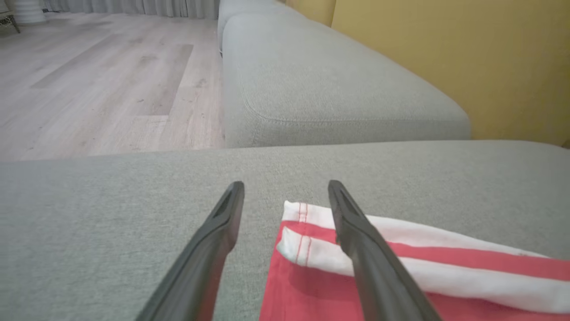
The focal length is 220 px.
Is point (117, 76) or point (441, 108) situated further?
point (117, 76)

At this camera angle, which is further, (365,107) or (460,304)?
(365,107)

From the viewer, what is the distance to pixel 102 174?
0.191 m

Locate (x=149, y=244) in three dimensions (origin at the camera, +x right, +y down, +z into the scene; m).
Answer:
(-0.088, 0.049, 0.139)

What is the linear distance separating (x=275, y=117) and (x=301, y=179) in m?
0.208

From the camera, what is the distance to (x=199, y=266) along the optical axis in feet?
0.209

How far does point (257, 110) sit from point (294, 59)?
22.2 centimetres

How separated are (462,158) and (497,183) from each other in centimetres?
5.1

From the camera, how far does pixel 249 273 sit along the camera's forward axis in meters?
0.130

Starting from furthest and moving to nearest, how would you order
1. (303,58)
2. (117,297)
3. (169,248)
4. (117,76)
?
(117,76), (303,58), (169,248), (117,297)

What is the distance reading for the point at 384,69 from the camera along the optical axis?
0.564 m

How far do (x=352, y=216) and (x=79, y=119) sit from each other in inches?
47.72

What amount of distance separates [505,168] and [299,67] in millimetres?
409

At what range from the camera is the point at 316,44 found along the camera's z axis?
25.93 inches

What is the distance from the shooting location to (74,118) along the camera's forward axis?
869 millimetres

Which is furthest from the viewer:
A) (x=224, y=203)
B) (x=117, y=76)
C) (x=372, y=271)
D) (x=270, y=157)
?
(x=117, y=76)

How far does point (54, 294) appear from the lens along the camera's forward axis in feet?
0.362

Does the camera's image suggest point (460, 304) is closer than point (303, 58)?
Yes

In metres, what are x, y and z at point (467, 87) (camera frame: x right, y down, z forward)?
(0.483, -0.219, 0.555)

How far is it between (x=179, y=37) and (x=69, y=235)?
237.9 cm

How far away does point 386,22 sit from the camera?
2.722ft

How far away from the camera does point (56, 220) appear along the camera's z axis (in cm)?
14.7

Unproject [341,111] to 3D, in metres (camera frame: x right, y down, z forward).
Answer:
(0.107, -0.110, 0.408)
